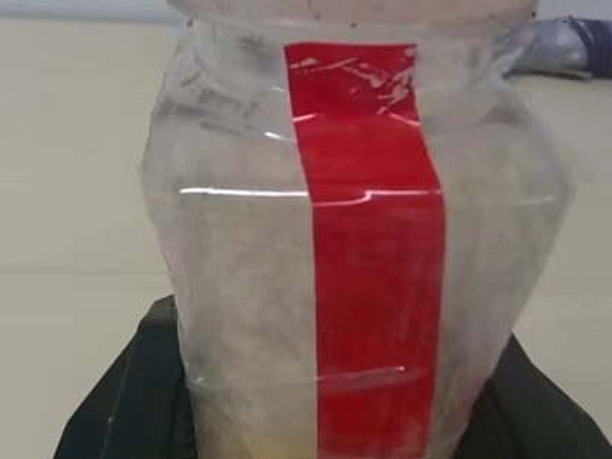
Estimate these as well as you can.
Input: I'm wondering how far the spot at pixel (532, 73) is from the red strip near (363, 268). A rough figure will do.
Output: 0.52 metres.
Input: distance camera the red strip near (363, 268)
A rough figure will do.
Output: 0.06 metres.
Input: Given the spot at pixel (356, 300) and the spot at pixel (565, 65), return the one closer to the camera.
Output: The spot at pixel (356, 300).
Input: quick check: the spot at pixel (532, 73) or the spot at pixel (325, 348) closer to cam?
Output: The spot at pixel (325, 348).
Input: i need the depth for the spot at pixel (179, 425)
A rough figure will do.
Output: 0.06 metres.
